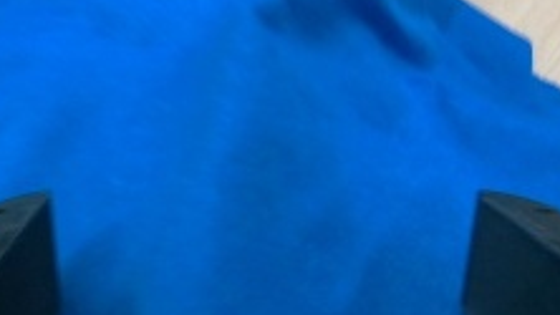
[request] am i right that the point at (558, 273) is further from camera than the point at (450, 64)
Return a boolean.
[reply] false
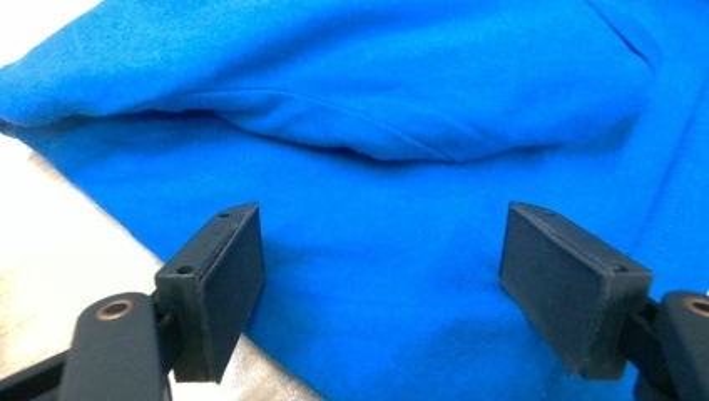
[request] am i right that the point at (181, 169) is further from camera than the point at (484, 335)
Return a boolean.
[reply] true
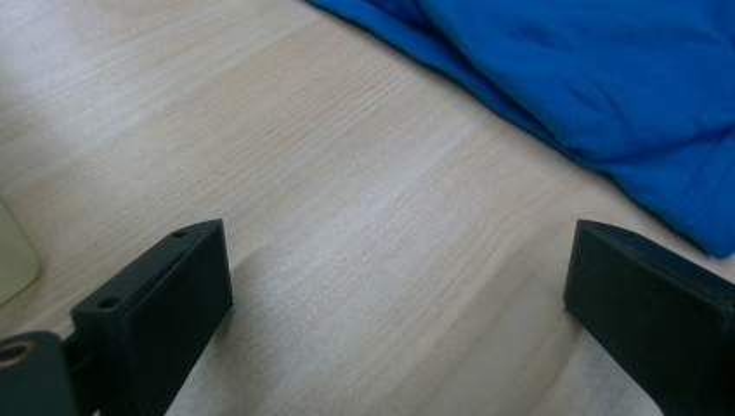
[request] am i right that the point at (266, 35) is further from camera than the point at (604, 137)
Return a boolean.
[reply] true
